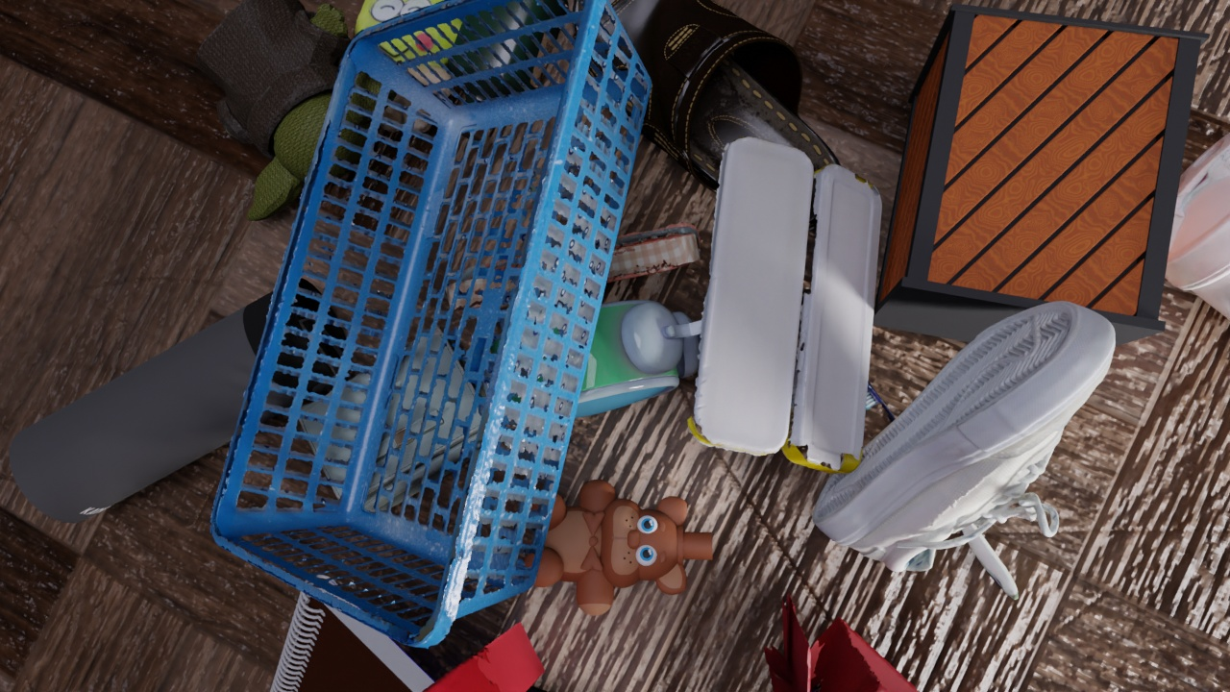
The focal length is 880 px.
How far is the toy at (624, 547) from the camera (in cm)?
61.3
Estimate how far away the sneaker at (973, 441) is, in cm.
52.6
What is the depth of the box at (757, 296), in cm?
57.1
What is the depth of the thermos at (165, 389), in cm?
66.4
